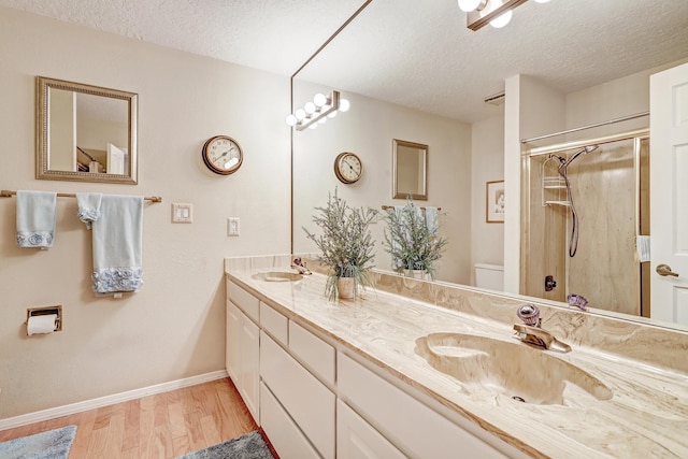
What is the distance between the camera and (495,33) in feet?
3.71

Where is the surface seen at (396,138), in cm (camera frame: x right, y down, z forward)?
(26, -45, 158)

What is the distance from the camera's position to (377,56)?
1.77 meters

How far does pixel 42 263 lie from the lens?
70.4 inches

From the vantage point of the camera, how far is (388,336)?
967 mm

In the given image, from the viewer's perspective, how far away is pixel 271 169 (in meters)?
2.43

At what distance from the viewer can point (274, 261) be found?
7.98ft

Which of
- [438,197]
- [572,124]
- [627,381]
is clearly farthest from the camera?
[438,197]

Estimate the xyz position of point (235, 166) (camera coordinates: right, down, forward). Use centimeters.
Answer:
(-77, -45, 227)

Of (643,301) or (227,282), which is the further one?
(227,282)

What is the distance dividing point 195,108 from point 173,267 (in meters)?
1.08

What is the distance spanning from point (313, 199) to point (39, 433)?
1981 millimetres

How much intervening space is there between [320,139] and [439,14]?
1.02 meters

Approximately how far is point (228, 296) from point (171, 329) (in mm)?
412

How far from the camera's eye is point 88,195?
1.82m

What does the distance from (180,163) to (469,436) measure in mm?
2187

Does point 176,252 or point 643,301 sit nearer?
point 643,301

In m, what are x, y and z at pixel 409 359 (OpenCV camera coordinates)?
(0.16, 0.32, 0.79)

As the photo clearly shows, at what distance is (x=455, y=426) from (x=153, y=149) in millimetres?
2213

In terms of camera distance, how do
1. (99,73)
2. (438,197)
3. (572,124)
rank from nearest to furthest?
(572,124) → (438,197) → (99,73)

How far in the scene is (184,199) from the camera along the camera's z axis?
213cm

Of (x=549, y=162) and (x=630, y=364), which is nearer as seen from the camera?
(x=630, y=364)

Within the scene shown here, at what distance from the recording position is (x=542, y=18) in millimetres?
995
